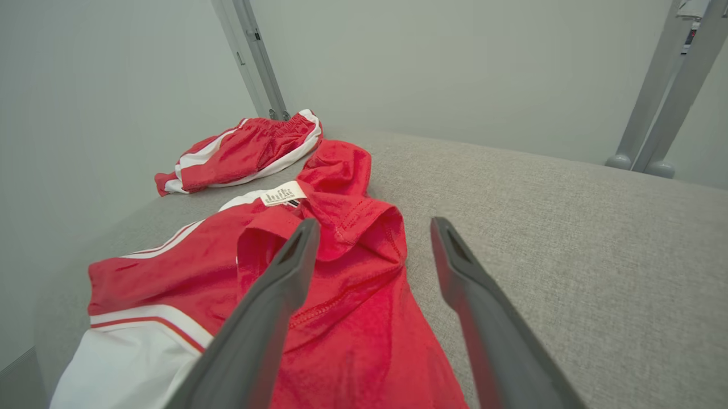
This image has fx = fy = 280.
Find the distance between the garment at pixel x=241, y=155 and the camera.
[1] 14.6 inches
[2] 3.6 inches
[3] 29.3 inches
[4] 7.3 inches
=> 1
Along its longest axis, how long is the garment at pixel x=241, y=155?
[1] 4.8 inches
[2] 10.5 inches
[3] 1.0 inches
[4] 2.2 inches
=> 2
